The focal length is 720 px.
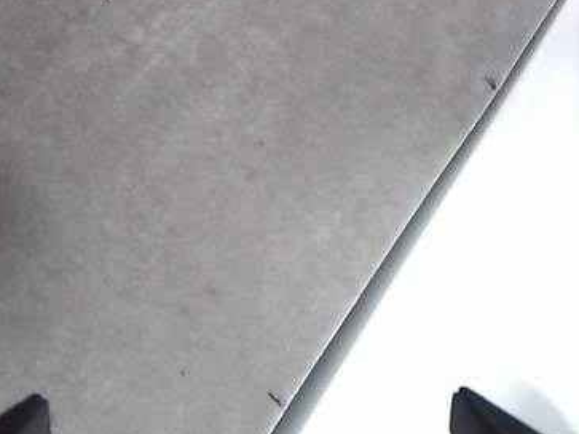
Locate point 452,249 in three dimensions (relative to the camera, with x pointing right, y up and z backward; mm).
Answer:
(85, -17, -382)

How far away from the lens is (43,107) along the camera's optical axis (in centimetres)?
29.3

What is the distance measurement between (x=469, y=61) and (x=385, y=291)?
14.5cm

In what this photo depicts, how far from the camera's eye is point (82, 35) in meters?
0.306

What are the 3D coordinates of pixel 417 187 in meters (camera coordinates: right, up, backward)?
(0.066, 0.015, -0.380)

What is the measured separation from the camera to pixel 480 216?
39.6 cm

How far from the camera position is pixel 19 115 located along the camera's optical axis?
0.943 ft

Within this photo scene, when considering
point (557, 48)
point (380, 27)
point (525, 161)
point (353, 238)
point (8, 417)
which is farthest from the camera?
point (557, 48)

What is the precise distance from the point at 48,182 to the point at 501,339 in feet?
0.799

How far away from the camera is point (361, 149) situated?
367mm

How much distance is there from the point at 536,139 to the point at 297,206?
0.165 meters

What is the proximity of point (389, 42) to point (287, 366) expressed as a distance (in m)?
0.179

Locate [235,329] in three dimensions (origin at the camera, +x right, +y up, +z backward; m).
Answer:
(-0.024, -0.050, -0.318)

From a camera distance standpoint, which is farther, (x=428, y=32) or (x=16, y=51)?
(x=428, y=32)

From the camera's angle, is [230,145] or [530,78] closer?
[230,145]

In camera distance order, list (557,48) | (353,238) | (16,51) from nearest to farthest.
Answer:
(16,51) → (353,238) → (557,48)

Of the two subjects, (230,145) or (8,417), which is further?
(230,145)

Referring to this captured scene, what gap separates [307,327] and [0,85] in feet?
0.553

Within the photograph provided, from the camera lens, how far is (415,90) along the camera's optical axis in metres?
0.391

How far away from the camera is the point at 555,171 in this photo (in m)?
0.429

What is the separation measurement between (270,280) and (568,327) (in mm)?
186

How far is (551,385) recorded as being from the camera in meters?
0.397

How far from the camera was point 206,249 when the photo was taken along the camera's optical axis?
31.8 centimetres
